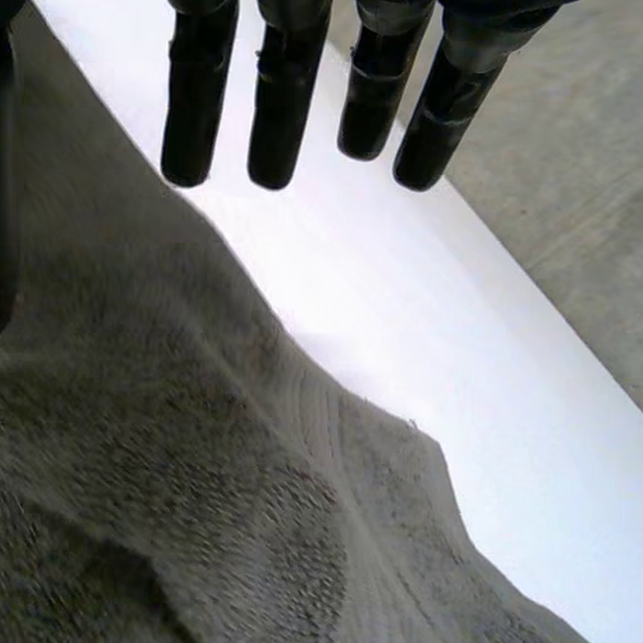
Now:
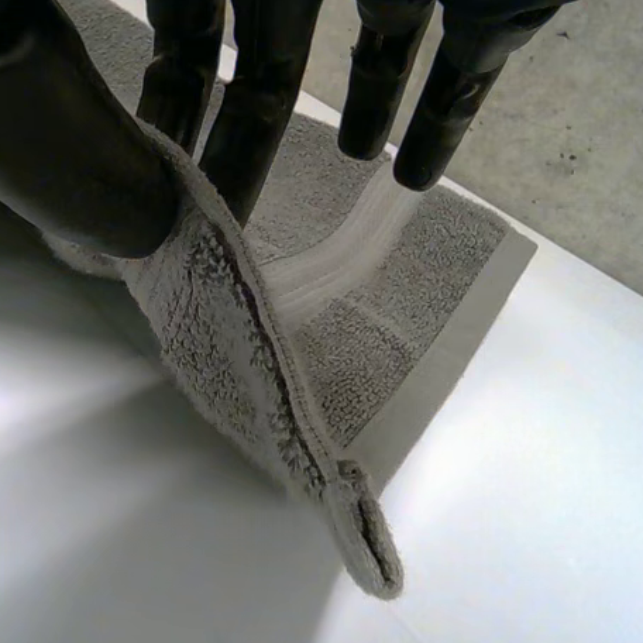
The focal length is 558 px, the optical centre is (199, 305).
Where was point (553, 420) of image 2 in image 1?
out of view
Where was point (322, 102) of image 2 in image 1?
[483, 222]
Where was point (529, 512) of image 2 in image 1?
out of view
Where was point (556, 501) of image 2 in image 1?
out of view
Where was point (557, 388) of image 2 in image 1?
out of view
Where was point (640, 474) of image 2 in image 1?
out of view
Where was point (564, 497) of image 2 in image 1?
out of view
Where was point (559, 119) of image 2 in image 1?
out of view
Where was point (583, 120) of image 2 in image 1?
out of view
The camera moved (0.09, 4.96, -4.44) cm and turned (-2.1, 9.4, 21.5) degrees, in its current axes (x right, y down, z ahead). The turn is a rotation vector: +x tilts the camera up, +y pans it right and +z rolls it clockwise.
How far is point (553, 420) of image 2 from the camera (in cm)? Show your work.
Match in image 1: out of view, so can't triangulate
Depth by eye ≈ 34.4 cm
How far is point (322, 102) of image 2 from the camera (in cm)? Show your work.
Match in image 1: (483, 222)
Lens distortion: small
Without the rotation = (483, 222) rotated by (2.1, -9.4, -21.5) degrees = (330, 130)
Shift in y = 130 - 102 = 28 px
Pixels from centre = 130 - 305 = -175 px
Depth = (focal length × move down - pixels from centre × move ahead) / shift = (558 × 4.96 - (-175) × (-4.44)) / 28 = (2767.68 - 777) / 28 = 1990.68 / 28 = 71.1 cm
